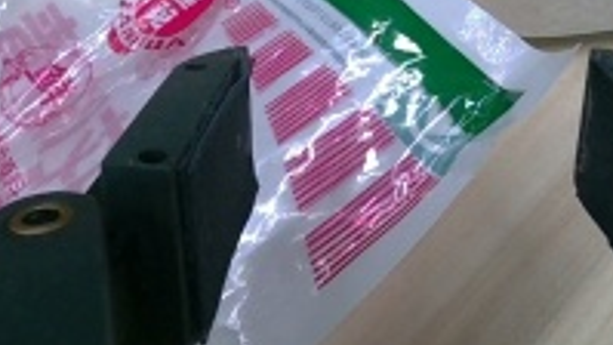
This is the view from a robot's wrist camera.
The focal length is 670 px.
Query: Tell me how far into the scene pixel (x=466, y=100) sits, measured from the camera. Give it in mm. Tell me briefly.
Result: Looking through the camera, pixel (x=466, y=100) is about 122 millimeters away.
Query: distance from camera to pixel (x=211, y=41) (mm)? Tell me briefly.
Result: In camera coordinates, pixel (x=211, y=41) has a depth of 140 millimeters.
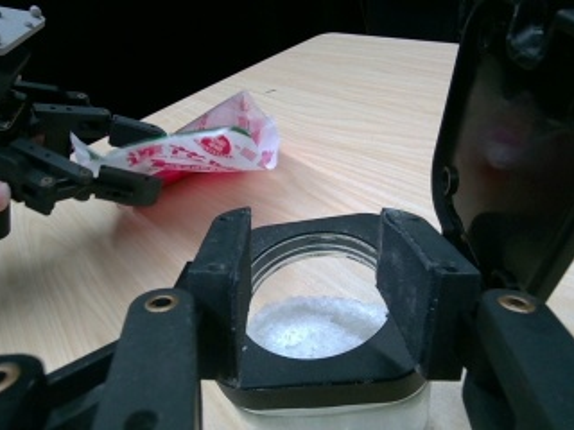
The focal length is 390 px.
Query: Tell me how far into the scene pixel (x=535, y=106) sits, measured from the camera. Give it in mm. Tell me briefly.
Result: Looking through the camera, pixel (x=535, y=106) is about 85 millimeters away.
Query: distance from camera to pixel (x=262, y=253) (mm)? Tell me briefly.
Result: In camera coordinates, pixel (x=262, y=253) has a depth of 160 millimeters.
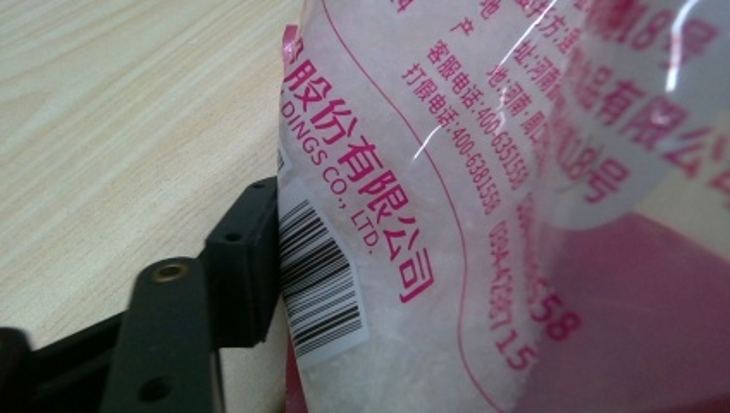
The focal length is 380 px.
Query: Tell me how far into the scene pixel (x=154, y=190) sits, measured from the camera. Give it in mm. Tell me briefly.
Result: Looking through the camera, pixel (x=154, y=190) is about 116 millimeters away.
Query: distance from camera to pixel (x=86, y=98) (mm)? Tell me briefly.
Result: In camera coordinates, pixel (x=86, y=98) has a depth of 133 millimeters.
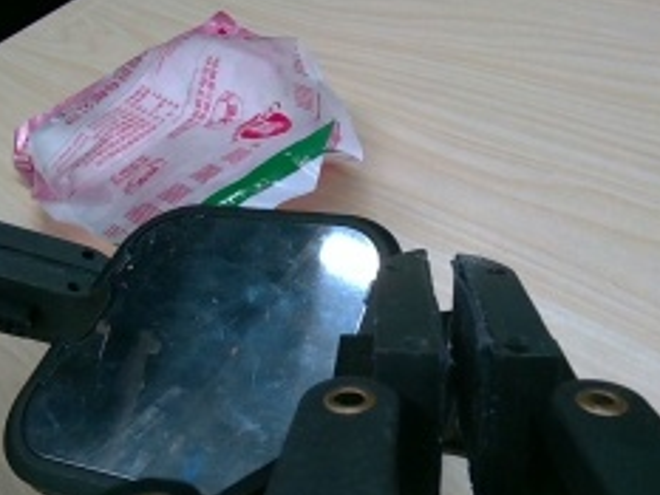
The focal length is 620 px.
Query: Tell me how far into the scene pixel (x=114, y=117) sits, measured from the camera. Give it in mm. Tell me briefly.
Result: Looking through the camera, pixel (x=114, y=117) is about 305 millimeters away.
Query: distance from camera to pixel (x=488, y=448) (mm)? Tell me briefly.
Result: In camera coordinates, pixel (x=488, y=448) has a depth of 73 millimeters.
